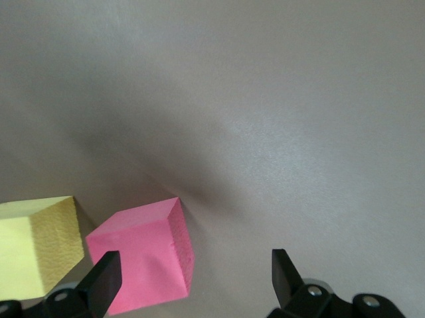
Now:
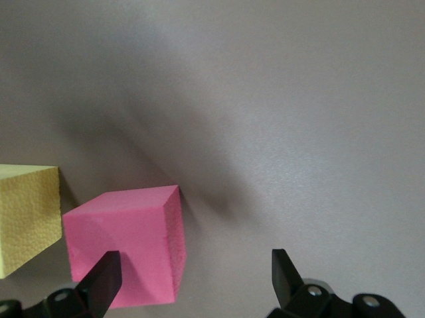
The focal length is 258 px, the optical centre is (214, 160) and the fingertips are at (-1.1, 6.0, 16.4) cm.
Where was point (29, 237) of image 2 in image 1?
[58, 259]
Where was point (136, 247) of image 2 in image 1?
[149, 255]
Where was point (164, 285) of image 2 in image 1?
[177, 283]
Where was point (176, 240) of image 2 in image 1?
[183, 245]
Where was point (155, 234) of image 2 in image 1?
[163, 242]
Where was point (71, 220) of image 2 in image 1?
[92, 240]
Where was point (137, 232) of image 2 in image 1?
[149, 243]
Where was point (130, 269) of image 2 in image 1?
[146, 274]
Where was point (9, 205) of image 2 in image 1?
[40, 235]
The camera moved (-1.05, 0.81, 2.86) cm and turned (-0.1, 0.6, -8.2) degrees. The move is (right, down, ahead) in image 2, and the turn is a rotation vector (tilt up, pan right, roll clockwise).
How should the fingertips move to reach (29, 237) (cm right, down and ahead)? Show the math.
In image 1: (58, 259)
Lens distortion: small
Corrected for the turn = (58, 259) rotated by (0.1, -0.6, 8.2) degrees = (42, 236)
Shift in x = 42 − 29 = 13 px
Pixels from centre = 42 − 214 = -172 px
Depth = (focal length × move right − pixels from centre × move ahead) / shift = (258 × (-1.05) − (-172) × 2.86) / 13 = (-270.9 − (-491.92)) / 13 = 221.02 / 13 = 17.0 cm
Right of the camera ≈ -12.3 cm
Down from the camera ≈ 5.2 cm
From the fingertips = (right, down, depth) − fingertips = (-12.3, 5.2, 17.0) − (-1.1, 6.0, 16.4) = (-11.2, -0.8, 0.6) cm
Is that point where the fingertips would close? no
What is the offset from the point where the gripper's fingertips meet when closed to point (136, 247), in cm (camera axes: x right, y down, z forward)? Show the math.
In image 1: (149, 255)
Lens distortion: small
Corrected for the turn = (149, 255) rotated by (0.1, -0.6, 8.2) degrees = (133, 244)
Shift in x = 133 − 136 = -3 px, too small to triangulate
Estimated depth ≈ 14.7 cm
Right of the camera = (x − centre x) × depth / focal length = (136 − 214) × 14.7 / 258 = -4.4 cm
Down from the camera = (y − centre y) × depth / focal length = (247 − 160) × 14.7 / 258 = 5.0 cm
From the fingertips = (right, down, depth) − fingertips = (-4.4, 5.0, 14.7) − (-1.1, 6.0, 16.4) = (-3.3, -1.0, -1.7) cm
Is that point where the fingertips would close? maybe
